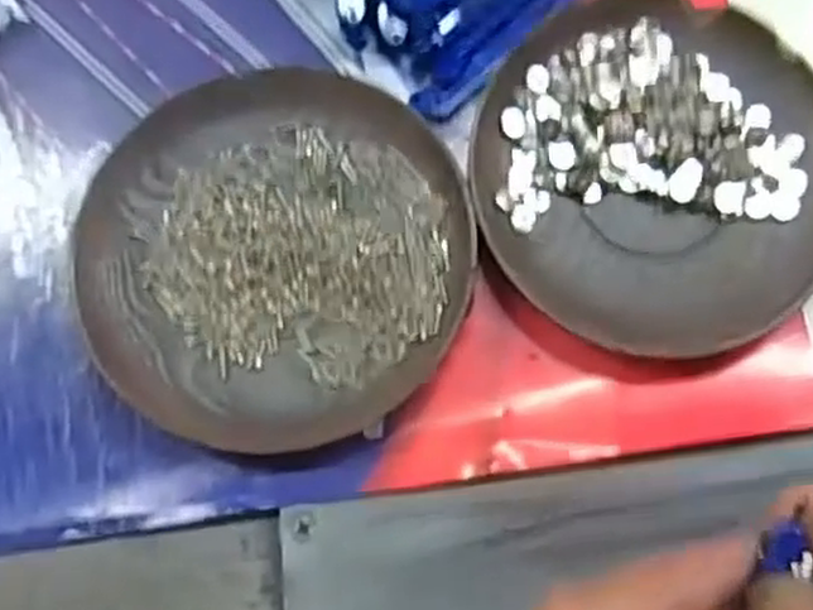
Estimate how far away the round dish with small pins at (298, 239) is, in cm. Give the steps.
Opposite edges: (70, 262), (475, 262)
Real span ≈ 12.4 cm
Span in the image = 475 - 70 = 405 px
Focal length ≈ 960 px
Depth = focal length · real span / span in the image = 960 · 12.4 / 405 = 29.4 cm
